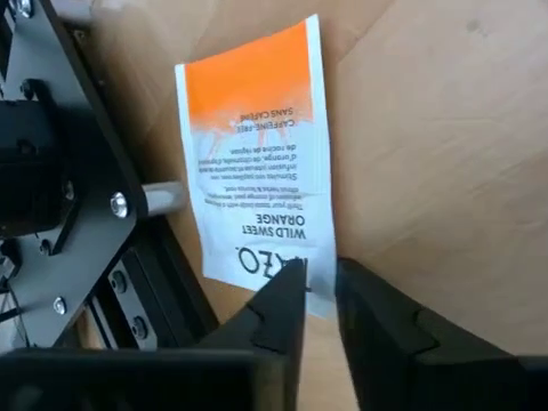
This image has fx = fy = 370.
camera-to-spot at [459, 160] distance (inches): 3.3
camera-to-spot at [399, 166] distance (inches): 3.7
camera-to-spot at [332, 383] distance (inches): 4.7
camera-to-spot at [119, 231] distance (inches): 5.3
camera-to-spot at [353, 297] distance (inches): 3.3
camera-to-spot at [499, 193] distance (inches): 3.2
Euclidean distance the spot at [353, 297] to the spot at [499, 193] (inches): 1.6
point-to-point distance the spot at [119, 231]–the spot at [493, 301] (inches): 4.7
